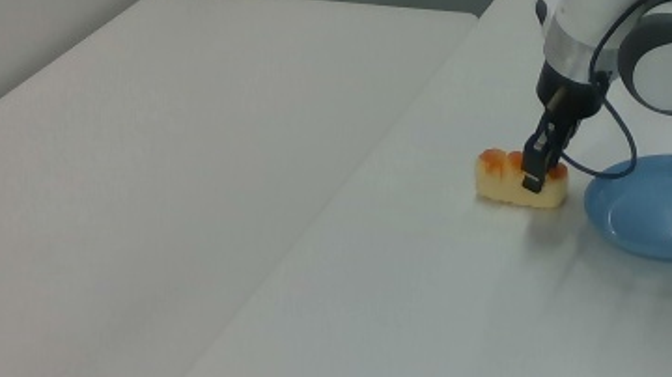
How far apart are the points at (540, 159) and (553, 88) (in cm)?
7.9
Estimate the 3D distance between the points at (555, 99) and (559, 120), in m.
0.025
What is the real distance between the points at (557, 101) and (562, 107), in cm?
0.8
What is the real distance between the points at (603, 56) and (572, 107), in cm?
7.7
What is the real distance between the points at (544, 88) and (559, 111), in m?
0.028
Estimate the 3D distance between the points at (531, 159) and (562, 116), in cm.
6.0
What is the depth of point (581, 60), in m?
1.136
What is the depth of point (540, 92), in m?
1.205
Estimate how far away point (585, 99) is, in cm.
118.2
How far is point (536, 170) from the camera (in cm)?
125.1
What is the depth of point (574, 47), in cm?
112.9
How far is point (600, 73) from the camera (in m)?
1.145
